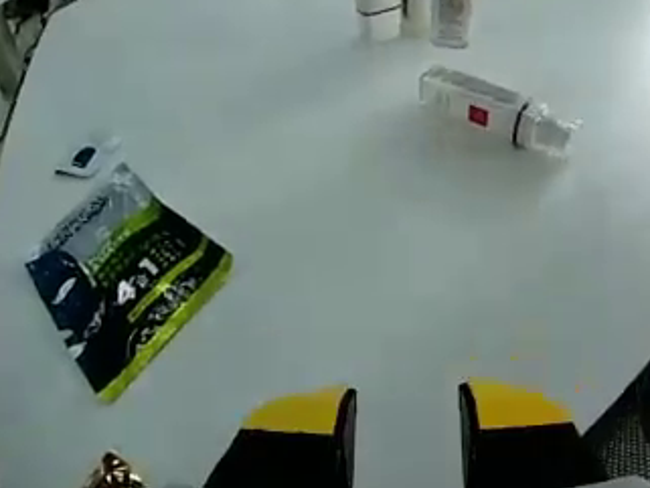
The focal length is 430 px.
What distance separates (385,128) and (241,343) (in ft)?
0.589

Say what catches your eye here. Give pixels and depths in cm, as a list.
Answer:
- green packet [126,282]: 25.0 cm
- white table [300,248]: 24.7 cm

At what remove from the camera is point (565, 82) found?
30.3 cm

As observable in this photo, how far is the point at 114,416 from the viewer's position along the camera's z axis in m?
0.201

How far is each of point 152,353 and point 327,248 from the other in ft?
0.384

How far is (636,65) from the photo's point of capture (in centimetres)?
30.6

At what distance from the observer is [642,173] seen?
0.231m

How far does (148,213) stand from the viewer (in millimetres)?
280

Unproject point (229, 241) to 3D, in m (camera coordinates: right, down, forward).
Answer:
(-0.059, 0.000, 0.259)

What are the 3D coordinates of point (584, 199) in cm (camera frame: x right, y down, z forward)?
(15.9, -2.5, 22.9)

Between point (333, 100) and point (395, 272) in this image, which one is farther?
point (333, 100)

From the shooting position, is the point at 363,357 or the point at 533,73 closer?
the point at 363,357

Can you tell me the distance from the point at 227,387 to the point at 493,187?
0.192m

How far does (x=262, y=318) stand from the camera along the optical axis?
223mm

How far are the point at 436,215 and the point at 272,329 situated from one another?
0.371 feet

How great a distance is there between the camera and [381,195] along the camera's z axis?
26.0cm

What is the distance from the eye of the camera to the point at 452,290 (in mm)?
213

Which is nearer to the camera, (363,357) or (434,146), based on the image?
(363,357)
